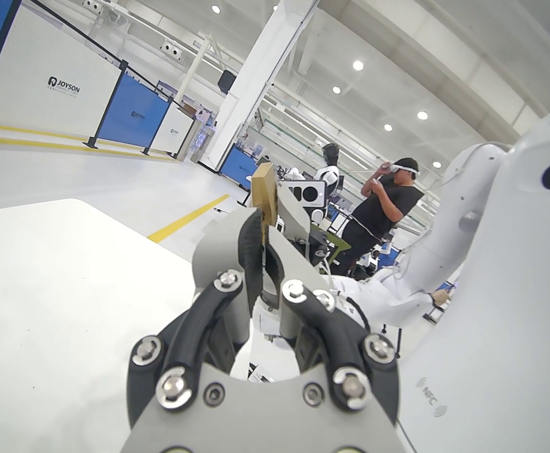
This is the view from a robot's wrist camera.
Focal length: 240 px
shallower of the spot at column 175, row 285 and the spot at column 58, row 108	spot at column 175, row 285
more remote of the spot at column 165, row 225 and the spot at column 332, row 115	spot at column 332, row 115
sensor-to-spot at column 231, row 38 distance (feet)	17
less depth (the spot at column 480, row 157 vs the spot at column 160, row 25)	spot at column 480, row 157
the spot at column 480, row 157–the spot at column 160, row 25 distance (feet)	23
